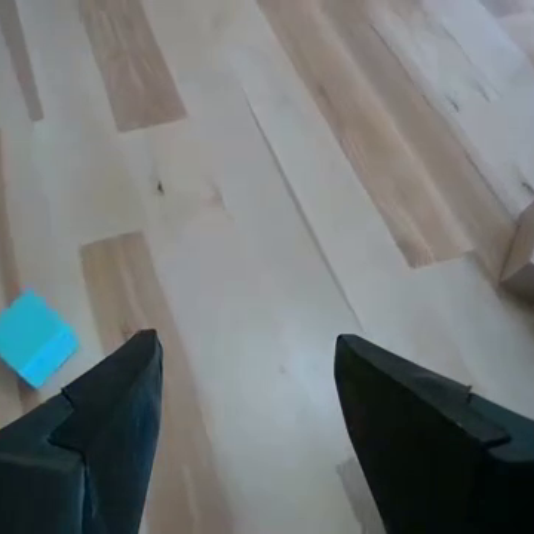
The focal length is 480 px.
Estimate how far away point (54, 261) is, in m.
0.268
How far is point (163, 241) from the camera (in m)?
0.277
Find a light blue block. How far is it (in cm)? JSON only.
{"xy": [30, 338], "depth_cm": 21.6}
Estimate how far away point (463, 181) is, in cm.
30.5
